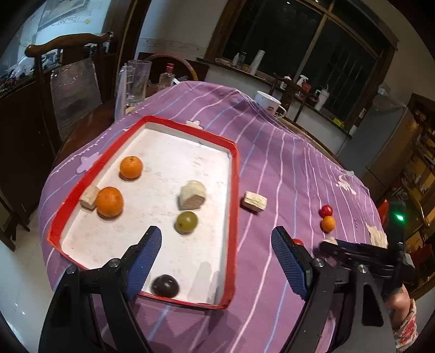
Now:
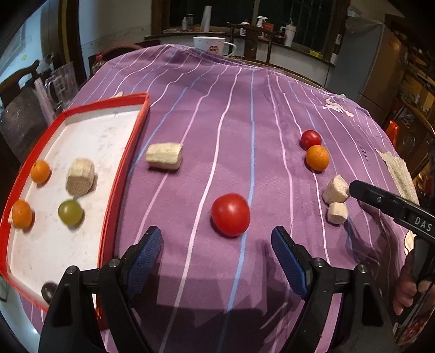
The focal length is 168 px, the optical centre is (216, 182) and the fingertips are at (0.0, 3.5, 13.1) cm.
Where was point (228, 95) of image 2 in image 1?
[280, 162]
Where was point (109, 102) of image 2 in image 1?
[198, 132]
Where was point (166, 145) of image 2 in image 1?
[258, 196]
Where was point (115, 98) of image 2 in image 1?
[206, 133]
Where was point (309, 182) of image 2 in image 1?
[320, 237]
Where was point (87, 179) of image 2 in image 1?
[204, 201]
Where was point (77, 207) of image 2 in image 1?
[196, 220]
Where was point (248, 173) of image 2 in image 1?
[293, 225]
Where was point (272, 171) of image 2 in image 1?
[304, 226]
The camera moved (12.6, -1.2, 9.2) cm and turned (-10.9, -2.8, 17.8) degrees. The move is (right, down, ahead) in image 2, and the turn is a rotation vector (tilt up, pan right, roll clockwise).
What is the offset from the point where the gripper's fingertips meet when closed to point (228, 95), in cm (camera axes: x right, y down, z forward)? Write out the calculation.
Same point in image 1: (280, 162)
Lens distortion: too large to triangulate
Estimated depth ~ 28.8 cm
Right of the camera ~ 2.2 cm
Down from the camera ~ -16.5 cm
From the fingertips = (right, down, depth) - fingertips = (2.2, -16.5, 28.8) - (0.0, 3.5, 13.1) = (2.2, -20.0, 15.7) cm
Between the fingers? no
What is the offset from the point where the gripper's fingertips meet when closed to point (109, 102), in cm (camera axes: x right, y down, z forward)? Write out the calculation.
Same point in image 1: (198, 132)
Lens distortion: too large to triangulate
Estimated depth ~ 22.0 cm
Right of the camera ~ -18.4 cm
Down from the camera ~ -13.9 cm
From the fingertips = (right, down, depth) - fingertips = (-18.4, -13.9, 22.0) - (0.0, 3.5, 13.1) = (-18.4, -17.4, 8.9) cm
Between the fingers? no
